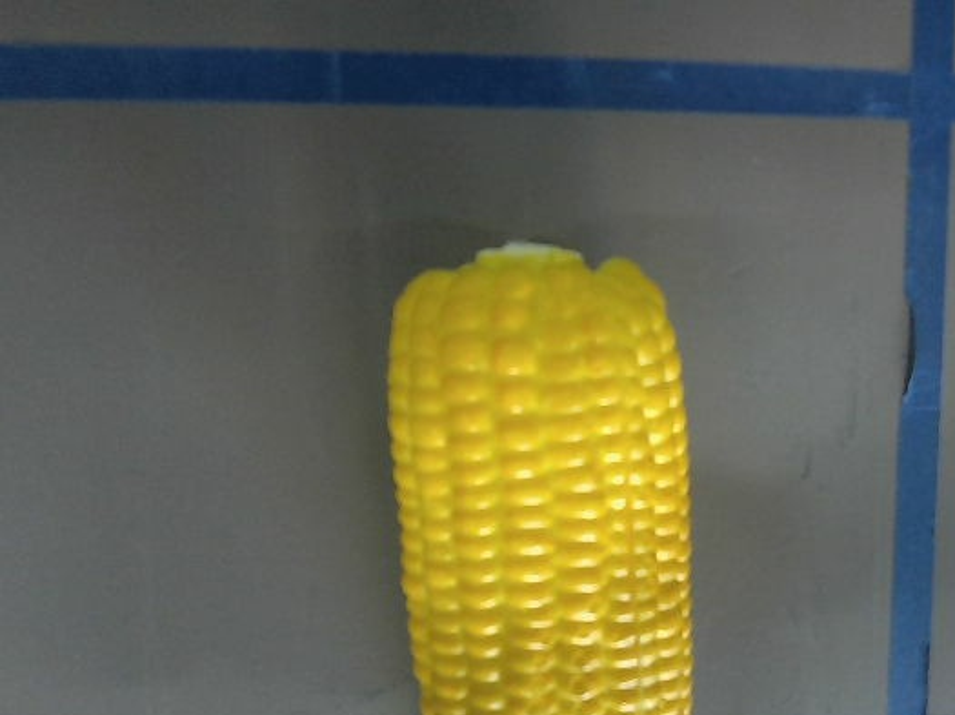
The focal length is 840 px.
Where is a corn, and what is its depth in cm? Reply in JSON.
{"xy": [539, 419], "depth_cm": 12.7}
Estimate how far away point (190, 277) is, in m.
0.16
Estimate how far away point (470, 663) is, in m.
0.14
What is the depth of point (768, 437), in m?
0.18
